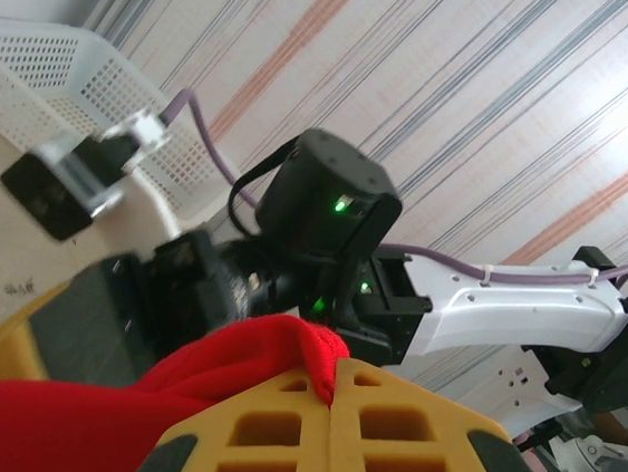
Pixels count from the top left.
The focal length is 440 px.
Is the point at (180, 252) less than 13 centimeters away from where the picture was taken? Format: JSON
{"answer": false}
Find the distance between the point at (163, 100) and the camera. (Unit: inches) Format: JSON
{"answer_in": 28.6}
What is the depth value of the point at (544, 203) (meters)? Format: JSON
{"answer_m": 0.703}
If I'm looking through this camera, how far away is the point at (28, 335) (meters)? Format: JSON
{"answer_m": 0.151}
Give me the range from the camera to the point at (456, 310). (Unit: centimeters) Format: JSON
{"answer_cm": 30.1}
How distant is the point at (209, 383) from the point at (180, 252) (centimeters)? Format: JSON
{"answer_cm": 10.8}
